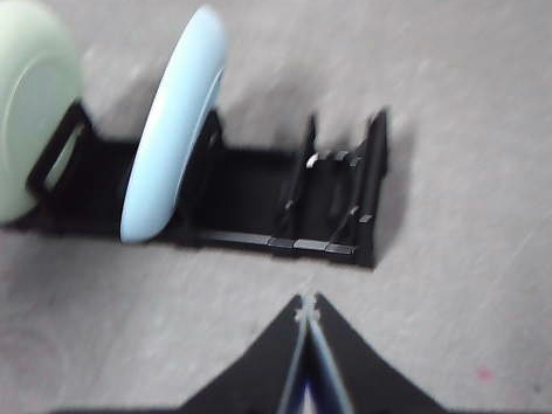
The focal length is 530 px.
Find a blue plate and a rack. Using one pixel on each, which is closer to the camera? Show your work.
Blue plate: pixel (173, 121), depth ≈ 35.3 cm
Rack: pixel (329, 202), depth ≈ 49.6 cm
Depths: 35.3 < 49.6
Closer to the camera: blue plate
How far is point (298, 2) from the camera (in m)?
0.696
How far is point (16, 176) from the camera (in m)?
0.453
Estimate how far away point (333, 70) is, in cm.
61.4
